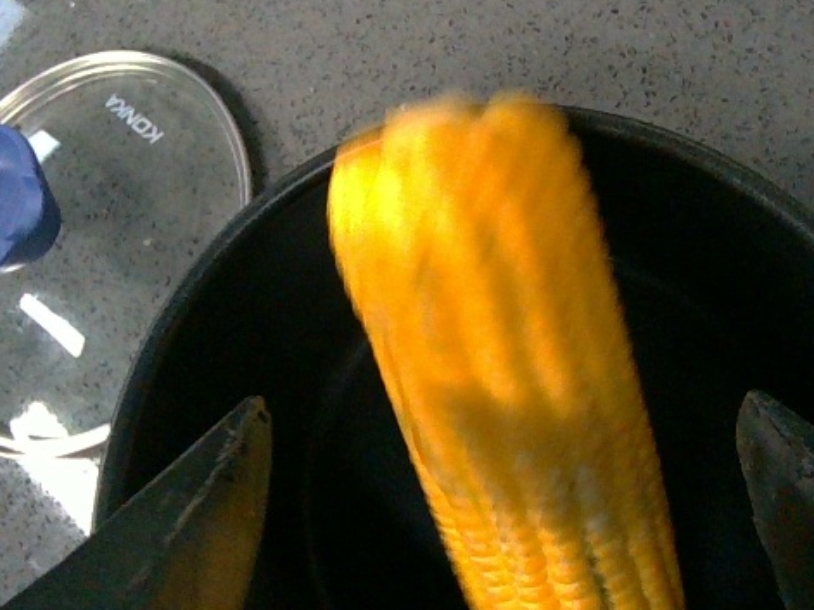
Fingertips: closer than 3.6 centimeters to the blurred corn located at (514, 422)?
yep
